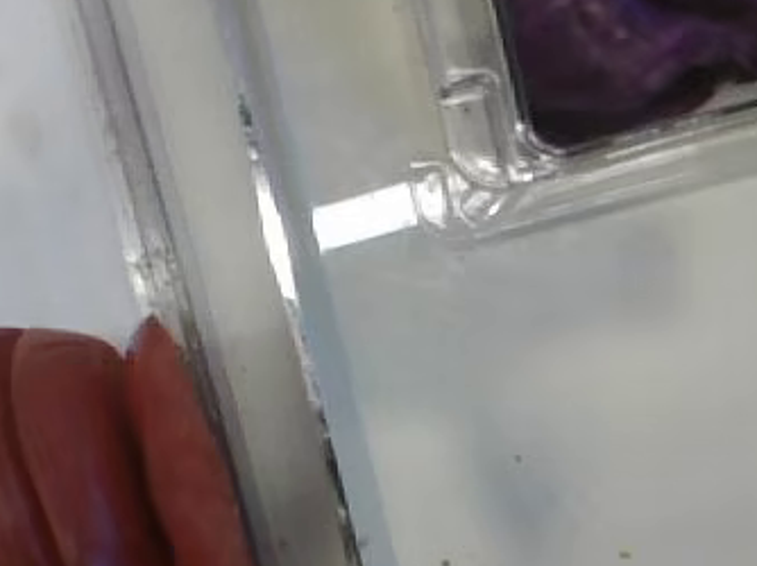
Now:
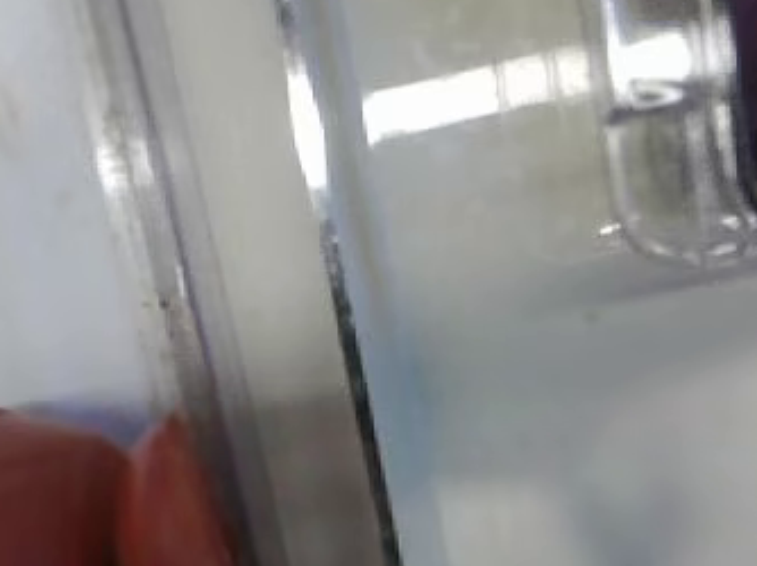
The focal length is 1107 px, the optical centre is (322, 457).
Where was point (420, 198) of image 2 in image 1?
[332, 178]
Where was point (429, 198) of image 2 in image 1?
[339, 178]
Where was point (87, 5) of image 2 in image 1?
[89, 55]
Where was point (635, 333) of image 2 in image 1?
[494, 268]
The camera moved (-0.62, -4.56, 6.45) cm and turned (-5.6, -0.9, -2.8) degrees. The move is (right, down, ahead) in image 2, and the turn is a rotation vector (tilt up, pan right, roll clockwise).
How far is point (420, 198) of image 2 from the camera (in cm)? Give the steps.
Same point in image 1: (332, 178)
Lens distortion: small
With the camera's turn undone = (332, 178) rotated by (5.6, 0.9, 2.8) degrees = (367, 61)
Parallax in y = 61 - 198 = -137 px
Pixels from centre = 61 - 457 = -396 px
Depth = (focal length × move down - pixels from centre × move ahead) / parallax = (1107 × (-4.56) - (-396) × 6.45) / (-137) = (-5047.92 - (-2554.2)) / (-137) = -2493.72 / (-137) = 18.2 cm
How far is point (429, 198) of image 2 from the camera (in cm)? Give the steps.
Same point in image 1: (339, 178)
Lens distortion: small
With the camera's turn undone = (339, 178) rotated by (5.6, 0.9, 2.8) degrees = (374, 61)
Parallax in y = 61 - 198 = -137 px
Pixels from centre = 61 - 457 = -396 px
Depth = (focal length × move down - pixels from centre × move ahead) / parallax = (1107 × (-4.56) - (-396) × 6.45) / (-137) = (-5047.92 - (-2554.2)) / (-137) = -2493.72 / (-137) = 18.2 cm
